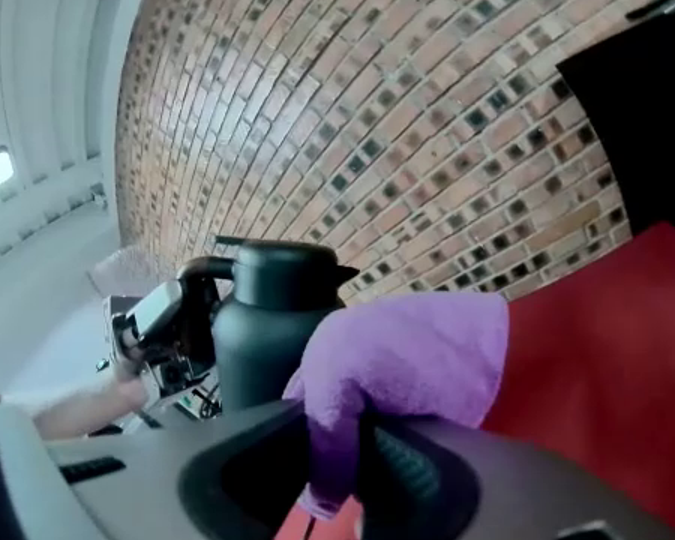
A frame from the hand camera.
From this vantage point, how far off is the surface at (315, 185) (centimetres)? 69.3cm or so.
Measure the straight-line distance from the surface at (315, 185) to the surface at (401, 309). [centimetres] ~66.5cm
the camera and the surface at (318, 443) more than 5cm apart? yep
Which is the far one, the surface at (276, 122) or the surface at (401, 309)? Probably the surface at (276, 122).
Is the surface at (197, 171) or the surface at (380, 348) the nearer one? Pretty sure it's the surface at (380, 348).
